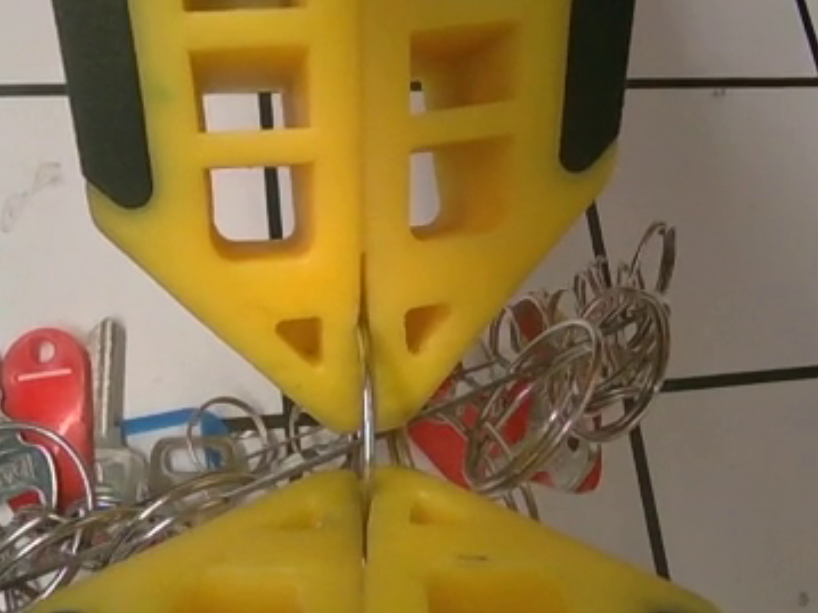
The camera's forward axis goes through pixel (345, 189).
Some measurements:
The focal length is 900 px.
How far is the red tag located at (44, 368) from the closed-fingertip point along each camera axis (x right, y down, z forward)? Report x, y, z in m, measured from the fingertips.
-0.081, 0.012, 0.142

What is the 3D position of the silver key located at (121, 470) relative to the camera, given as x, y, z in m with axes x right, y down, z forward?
-0.057, 0.072, 0.230

